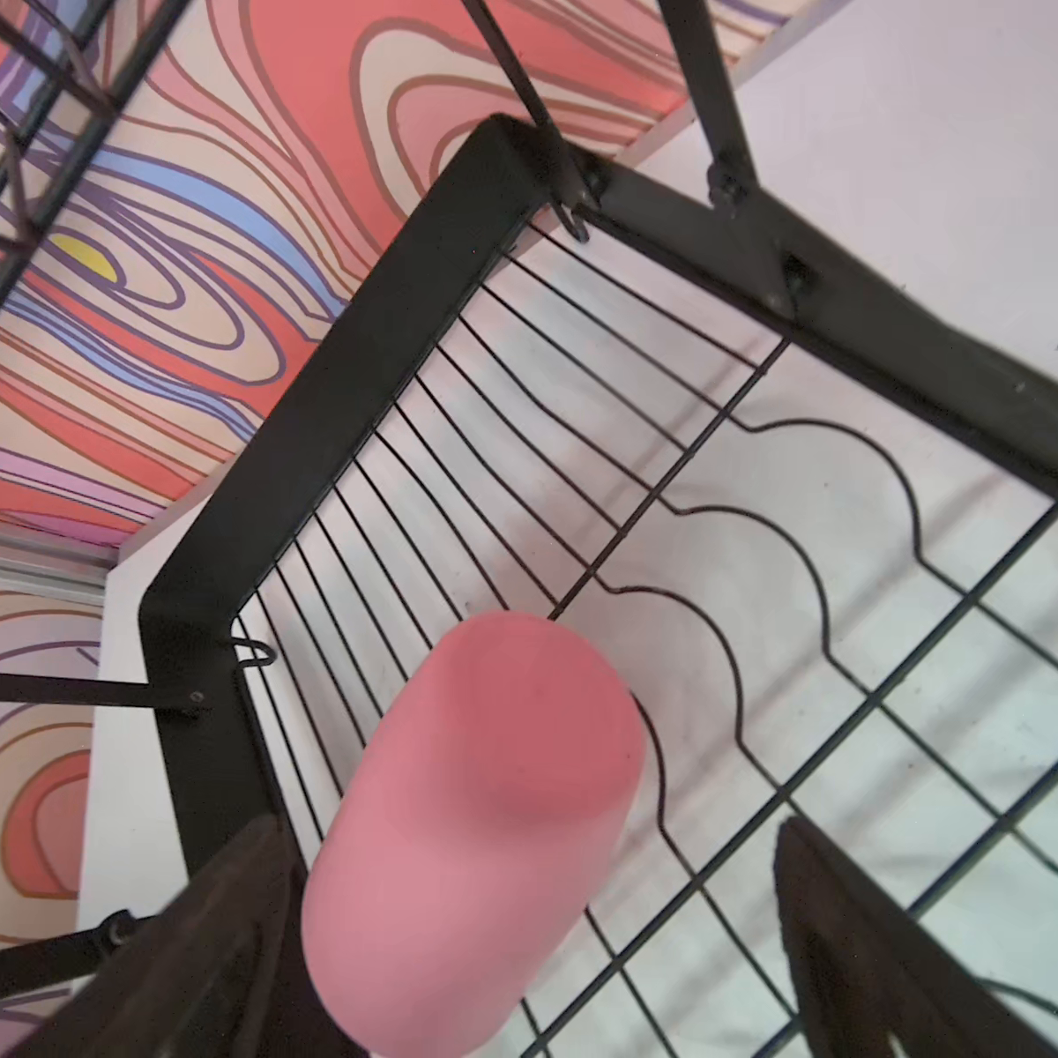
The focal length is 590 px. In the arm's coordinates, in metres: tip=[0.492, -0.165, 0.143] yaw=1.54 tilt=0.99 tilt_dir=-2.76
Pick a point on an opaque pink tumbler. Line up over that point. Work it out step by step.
Opaque pink tumbler: at (463, 861)
Spot straight below the gripper: (708, 829)
Offset right in the picture ~ -0.038 m
Offset up in the picture ~ -0.004 m
Picture right, in the arm's axes = (cos(yaw), sin(yaw)) = (cos(1.54), sin(1.54)) = (0.031, 1.000)
Picture up, in the arm's axes = (-sin(yaw), cos(yaw)) = (-1.000, 0.031)
Move = offset right * picture right + offset up * picture up = -0.038 * (0.031, 1.000) + (-0.004) * (-1.000, 0.031) = (0.003, -0.038) m
New position = tip + move = (0.492, -0.165) + (0.003, -0.038) = (0.495, -0.203) m
Length of the move = sqrt(0.003**2 + (-0.038)**2) = 0.038 m
Lined up before moving (within 0.02 m)? 0.038 >= 0.02, so no
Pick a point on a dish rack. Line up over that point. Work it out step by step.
Dish rack: at (962, 619)
Spot straight below the gripper: (708, 829)
Offset right in the picture ~ 0.076 m
Offset up in the picture ~ 0.048 m
Picture right, in the arm's axes = (cos(yaw), sin(yaw)) = (cos(1.54), sin(1.54)) = (0.031, 1.000)
Picture up, in the arm's axes = (-sin(yaw), cos(yaw)) = (-1.000, 0.031)
Move = offset right * picture right + offset up * picture up = 0.076 * (0.031, 1.000) + 0.048 * (-1.000, 0.031) = (-0.046, 0.077) m
New position = tip + move = (0.492, -0.165) + (-0.046, 0.077) = (0.446, -0.088) m
Length of the move = sqrt((-0.046)**2 + 0.077**2) = 0.090 m
Lined up before moving (within 0.02 m)? 0.090 >= 0.02, so no
